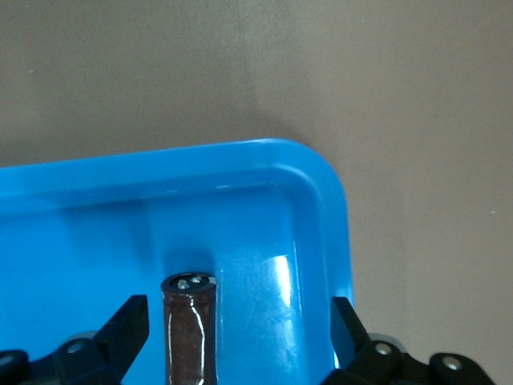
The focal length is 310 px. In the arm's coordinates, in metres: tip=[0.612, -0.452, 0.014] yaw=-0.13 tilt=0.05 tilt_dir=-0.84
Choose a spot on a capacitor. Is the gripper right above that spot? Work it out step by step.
Capacitor: pixel (190, 329)
Where the gripper would land: (240, 296)
Gap right in the image ≈ -0.026 m
Gap up in the image ≈ -0.006 m
Image right, in the arm's axes = (cos(yaw), sin(yaw)) = (cos(-0.13), sin(-0.13)) = (0.992, -0.130)
Image up, in the arm's axes = (-sin(yaw), cos(yaw)) = (0.130, 0.992)
Move = gap right · image right + gap up · image up = -0.026 · (0.992, -0.130) + (-0.006) · (0.130, 0.992) = (-0.027, -0.003) m
Goal = tip + move = (0.612, -0.452) + (-0.027, -0.003) = (0.585, -0.455) m
Length of the move = √((-0.027)² + (-0.003)²) = 0.027 m
Lined up (within 0.02 m)? 0.027 ≥ 0.02, so no
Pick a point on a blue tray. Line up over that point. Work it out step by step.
Blue tray: pixel (240, 148)
Where the gripper would land: (240, 296)
Gap right in the image ≈ 0.004 m
Gap up in the image ≈ 0.086 m
Image right, in the arm's axes = (cos(yaw), sin(yaw)) = (cos(-0.13), sin(-0.13)) = (0.992, -0.130)
Image up, in the arm's axes = (-sin(yaw), cos(yaw)) = (0.130, 0.992)
Move = gap right · image right + gap up · image up = 0.004 · (0.992, -0.130) + 0.086 · (0.130, 0.992) = (0.015, 0.085) m
Goal = tip + move = (0.612, -0.452) + (0.015, 0.085) = (0.627, -0.367) m
Length of the move = √(0.015² + 0.085²) = 0.086 m
Already lined up (within 0.02 m)? 0.086 ≥ 0.02, so no
